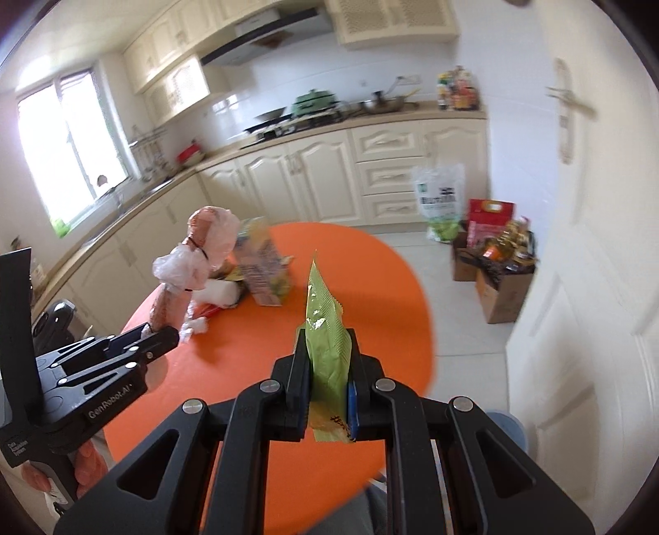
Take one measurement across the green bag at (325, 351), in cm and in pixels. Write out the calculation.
Actual span ≈ 1.7 cm
Edge pixels: (308, 352), (351, 350)
Span in pixels = √((351 − 308)² + (352 − 350)²) = 43 px
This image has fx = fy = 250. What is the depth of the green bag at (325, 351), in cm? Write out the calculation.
Distance = focal length × actual span ÷ span in pixels = 250 × 1.7 ÷ 43 = 9.9 cm
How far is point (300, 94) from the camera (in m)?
1.772
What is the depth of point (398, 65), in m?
1.415
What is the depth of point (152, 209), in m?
1.517
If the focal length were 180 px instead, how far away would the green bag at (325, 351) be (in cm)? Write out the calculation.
Distance = focal length × actual span ÷ span in pixels = 180 × 1.7 ÷ 43 = 7.1 cm
